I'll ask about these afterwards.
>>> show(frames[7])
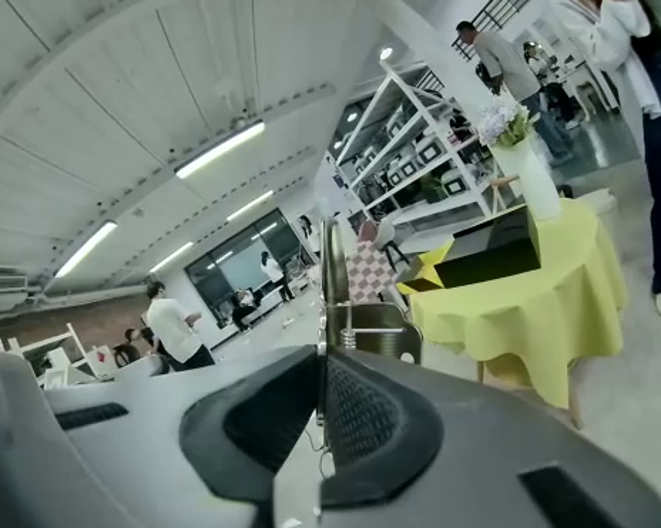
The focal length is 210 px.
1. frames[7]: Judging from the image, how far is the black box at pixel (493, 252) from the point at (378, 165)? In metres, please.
2.87
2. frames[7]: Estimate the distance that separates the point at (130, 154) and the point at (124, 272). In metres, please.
3.74
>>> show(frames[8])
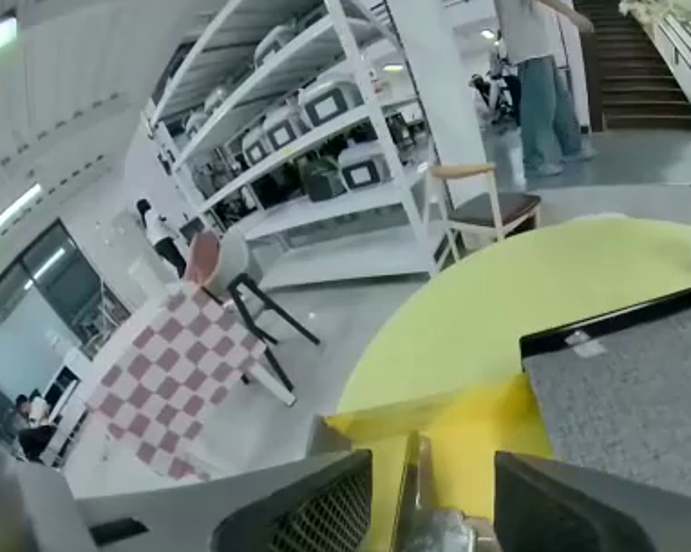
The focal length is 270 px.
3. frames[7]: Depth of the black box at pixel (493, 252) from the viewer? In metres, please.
0.47
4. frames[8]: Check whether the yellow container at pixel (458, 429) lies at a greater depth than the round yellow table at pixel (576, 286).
no
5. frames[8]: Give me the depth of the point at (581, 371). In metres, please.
0.12
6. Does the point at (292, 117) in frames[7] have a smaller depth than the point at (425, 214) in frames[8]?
no
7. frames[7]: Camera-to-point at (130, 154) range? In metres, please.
1.72
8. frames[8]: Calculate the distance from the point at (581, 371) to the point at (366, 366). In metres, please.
0.25
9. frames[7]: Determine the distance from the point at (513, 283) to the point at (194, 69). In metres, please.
2.69
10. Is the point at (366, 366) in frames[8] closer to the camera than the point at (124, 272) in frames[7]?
yes
